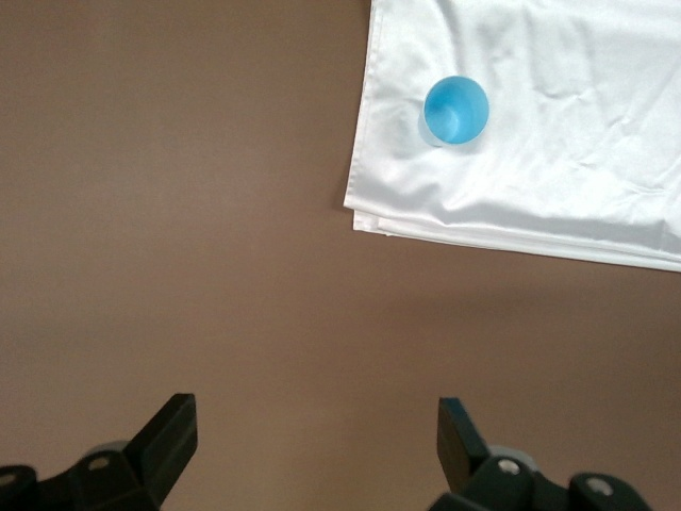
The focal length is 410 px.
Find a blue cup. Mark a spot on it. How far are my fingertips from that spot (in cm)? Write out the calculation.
Where the fingertips would meet: at (318, 416), depth ≈ 16.4 cm
Blue cup: at (454, 114), depth ≈ 51.5 cm
Ahead = object depth - fingertip depth = 51.5 - 16.4 = 35.1 cm
Right of the fingertips ≈ 14.9 cm
Down from the fingertips ≈ -24.4 cm
Straight-line distance = √(ahead² + right² + down²) = √(35.1² + 14.9² + (-24.4)²) = 45.3 cm
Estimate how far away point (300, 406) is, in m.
0.594
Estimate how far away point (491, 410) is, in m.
0.596
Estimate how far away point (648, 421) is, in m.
0.598
